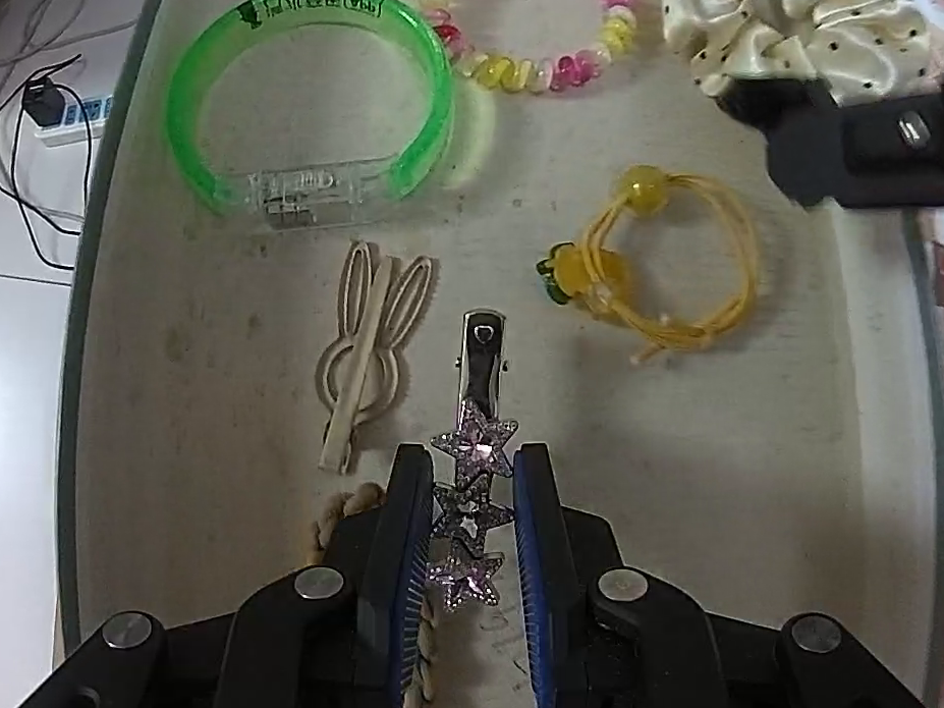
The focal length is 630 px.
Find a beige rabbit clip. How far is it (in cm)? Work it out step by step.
Position in the image: (379, 307)
Edges: (334, 470), (393, 259)
Size in pixels = sqrt((393 - 334)^2 + (470 - 259)^2) = 219 px
Actual size ≈ 5.2 cm
Distance from the camera = focal length * actual size / size in pixels = 630 * 5.2 / 219 = 15.0 cm
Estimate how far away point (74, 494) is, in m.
0.103
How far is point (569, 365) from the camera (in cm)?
15.3
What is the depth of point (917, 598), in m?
0.129
